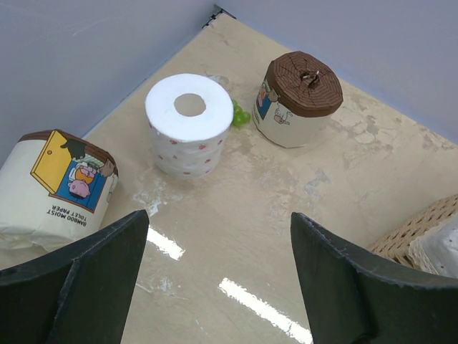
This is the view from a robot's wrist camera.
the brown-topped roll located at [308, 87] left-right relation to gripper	right
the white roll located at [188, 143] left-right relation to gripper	left
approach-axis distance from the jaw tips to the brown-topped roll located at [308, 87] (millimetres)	285
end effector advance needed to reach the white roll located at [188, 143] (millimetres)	169
